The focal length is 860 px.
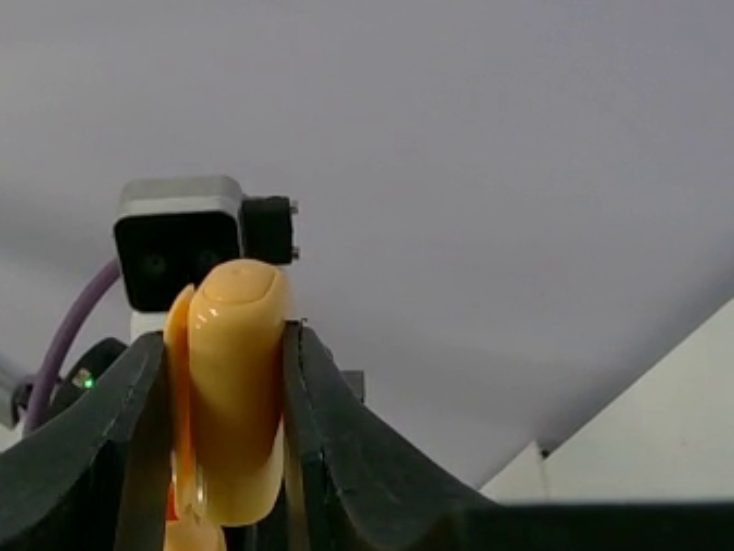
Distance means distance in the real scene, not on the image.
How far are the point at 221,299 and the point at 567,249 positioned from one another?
1.990 ft

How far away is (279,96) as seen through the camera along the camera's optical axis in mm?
677

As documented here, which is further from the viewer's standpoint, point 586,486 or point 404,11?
point 586,486

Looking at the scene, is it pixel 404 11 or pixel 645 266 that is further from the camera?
pixel 645 266

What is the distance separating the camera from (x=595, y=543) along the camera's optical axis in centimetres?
3.4

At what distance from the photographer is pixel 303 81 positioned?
2.199 ft

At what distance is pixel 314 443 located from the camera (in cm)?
9.5

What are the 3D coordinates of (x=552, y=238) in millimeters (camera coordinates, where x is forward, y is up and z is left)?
(711, 30, -146)

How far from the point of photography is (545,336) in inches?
29.57

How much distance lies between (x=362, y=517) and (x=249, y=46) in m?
0.628

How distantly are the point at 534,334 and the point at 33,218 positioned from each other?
1.480ft

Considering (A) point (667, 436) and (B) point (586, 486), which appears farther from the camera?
(B) point (586, 486)

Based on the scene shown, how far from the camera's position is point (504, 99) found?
2.180 ft

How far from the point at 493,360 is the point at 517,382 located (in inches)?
1.16

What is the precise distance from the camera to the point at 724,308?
0.693 metres

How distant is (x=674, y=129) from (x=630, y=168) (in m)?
0.041

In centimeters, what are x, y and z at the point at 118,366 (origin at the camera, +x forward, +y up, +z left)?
(12.0, -1.3, 3.5)

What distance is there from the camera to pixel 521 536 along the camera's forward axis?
0.113 feet

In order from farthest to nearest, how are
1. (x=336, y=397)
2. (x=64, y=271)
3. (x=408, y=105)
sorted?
(x=64, y=271) > (x=408, y=105) > (x=336, y=397)

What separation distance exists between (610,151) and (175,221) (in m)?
0.479

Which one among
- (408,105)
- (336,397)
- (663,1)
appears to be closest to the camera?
(336,397)

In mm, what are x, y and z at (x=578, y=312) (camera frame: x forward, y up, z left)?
(738, -30, -172)

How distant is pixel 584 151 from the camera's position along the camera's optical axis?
677mm
